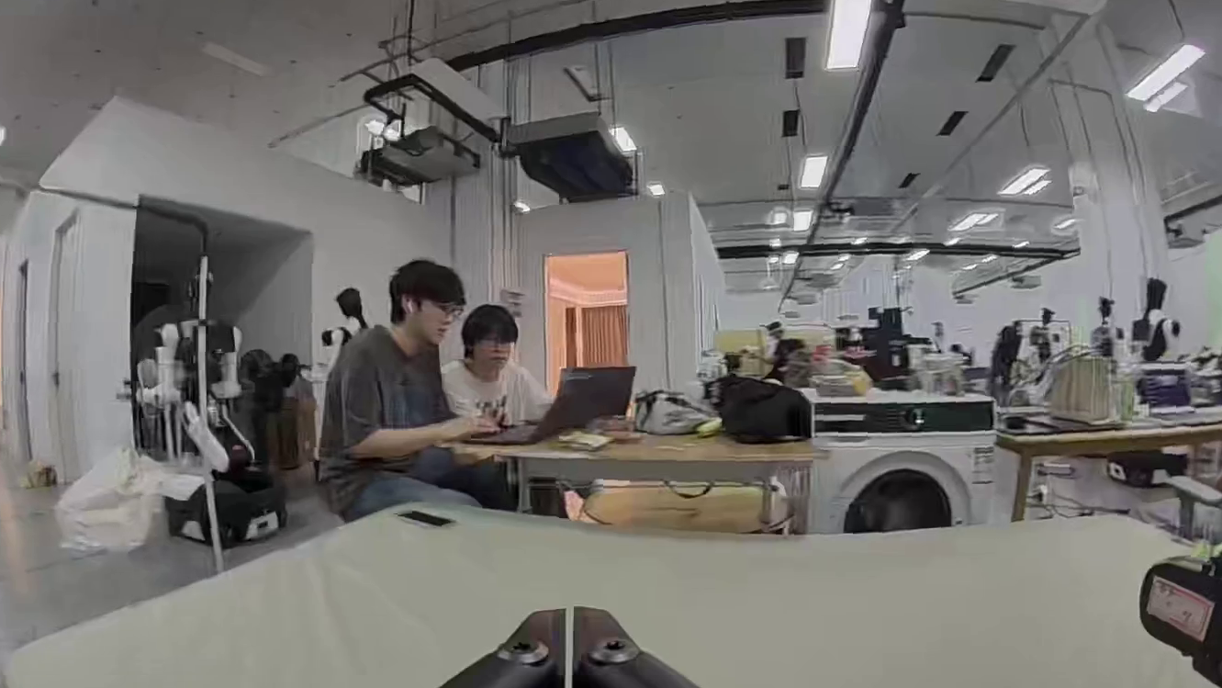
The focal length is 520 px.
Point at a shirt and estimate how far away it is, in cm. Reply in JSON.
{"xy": [378, 389], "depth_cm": 151.3}
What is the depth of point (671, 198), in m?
6.153
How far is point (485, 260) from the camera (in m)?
6.321
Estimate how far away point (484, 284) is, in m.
6.332
